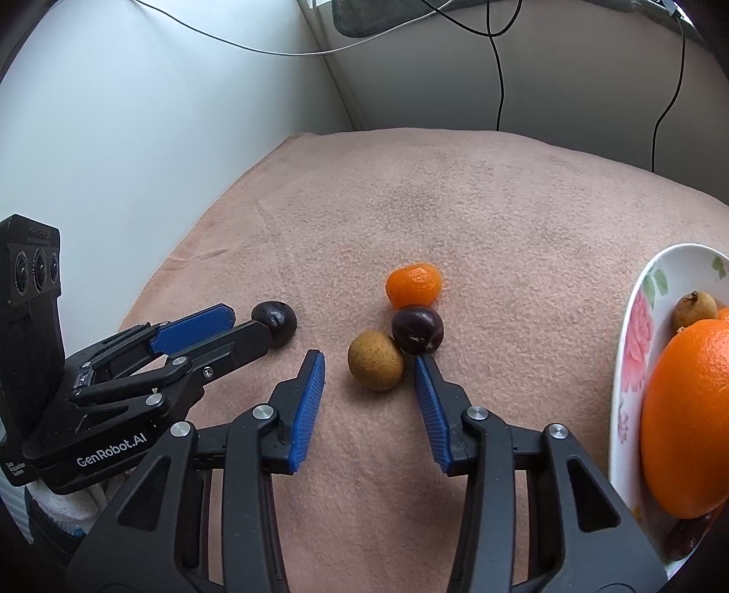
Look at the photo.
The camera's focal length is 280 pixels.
Q: Am I right that the spot at (263, 70) is closer to the camera than the brown fruit @ (376, 361), or not? True or false?
A: False.
Q: Estimate the camera's range to the spot at (253, 353). I need it in cm.
A: 12.5cm.
Q: Which is further off, the spot at (385, 439) or the spot at (543, 189)?
A: The spot at (543, 189).
Q: Length of the straight line joining the brown fruit @ (376, 361) and the spot at (213, 403) (cm)?
A: 11.1cm.
Q: The spot at (535, 338) is how far from the camera (cm)?
A: 11.3cm.
Q: The spot at (213, 403) — depth (cm)?
A: 14.5cm.
Q: 50cm — is the spot at (338, 196) closer than that to the camera? True or false?
A: True.
